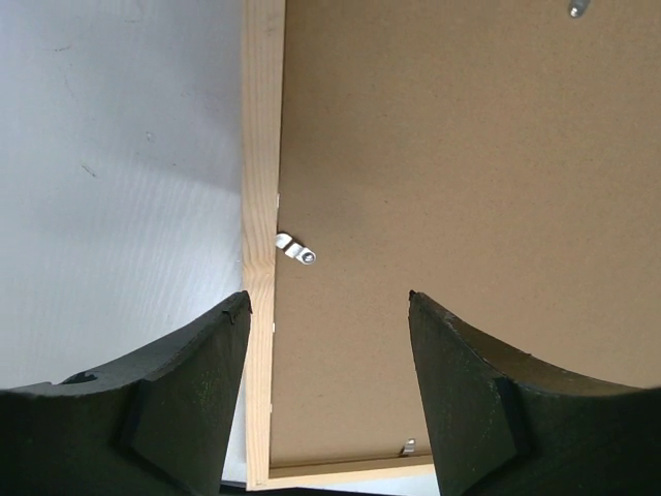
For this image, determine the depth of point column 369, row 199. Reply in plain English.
Looks like 18.6 centimeters.
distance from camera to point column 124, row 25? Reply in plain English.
That's 13.4 centimeters.
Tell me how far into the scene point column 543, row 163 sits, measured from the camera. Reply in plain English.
Its depth is about 19.4 centimeters.
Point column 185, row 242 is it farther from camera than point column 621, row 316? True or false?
False.
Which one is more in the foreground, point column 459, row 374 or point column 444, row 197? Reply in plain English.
The closer one is point column 459, row 374.
